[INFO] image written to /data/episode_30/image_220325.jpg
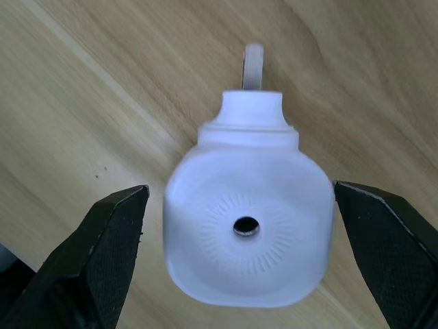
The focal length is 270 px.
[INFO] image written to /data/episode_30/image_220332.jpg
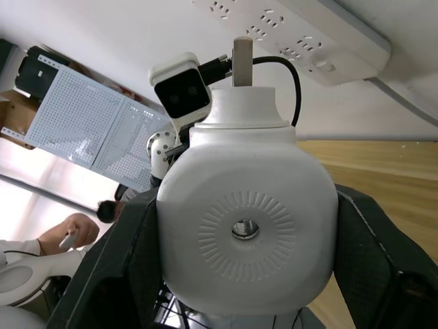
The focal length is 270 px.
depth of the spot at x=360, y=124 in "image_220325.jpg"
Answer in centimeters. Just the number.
11.6
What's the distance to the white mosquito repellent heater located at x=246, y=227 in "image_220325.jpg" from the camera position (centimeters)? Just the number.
8.8
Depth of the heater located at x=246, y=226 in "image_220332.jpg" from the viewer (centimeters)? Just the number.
8.7
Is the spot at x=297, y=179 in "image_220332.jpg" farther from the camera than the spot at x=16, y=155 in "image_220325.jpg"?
Nope
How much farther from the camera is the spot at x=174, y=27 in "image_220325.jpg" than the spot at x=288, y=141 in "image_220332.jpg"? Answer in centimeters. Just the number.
2.3
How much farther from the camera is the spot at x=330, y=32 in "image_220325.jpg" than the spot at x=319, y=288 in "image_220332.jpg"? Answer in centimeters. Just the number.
2.3
